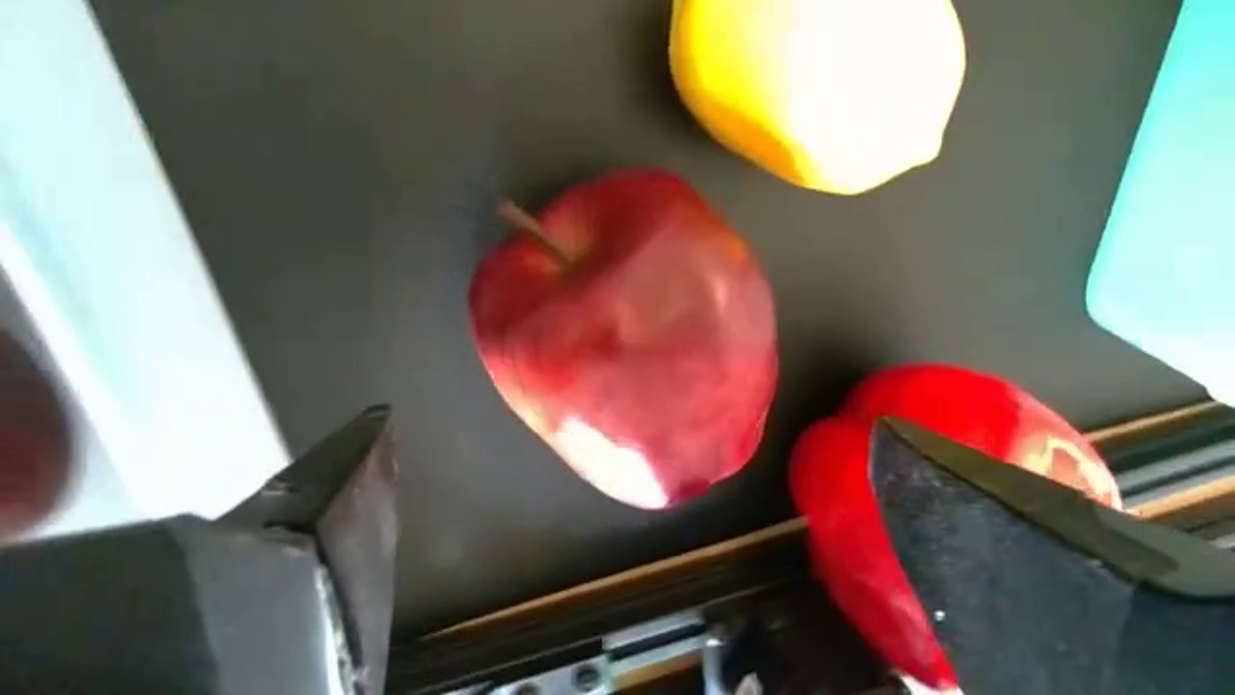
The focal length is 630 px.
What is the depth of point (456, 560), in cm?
19.0
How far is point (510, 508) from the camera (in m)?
0.188
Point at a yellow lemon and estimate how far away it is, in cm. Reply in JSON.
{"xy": [821, 87], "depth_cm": 12.5}
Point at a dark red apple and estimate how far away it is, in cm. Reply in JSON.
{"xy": [628, 333], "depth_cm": 12.3}
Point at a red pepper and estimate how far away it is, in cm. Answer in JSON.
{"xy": [844, 495], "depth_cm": 17.2}
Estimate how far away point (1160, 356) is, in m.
0.206
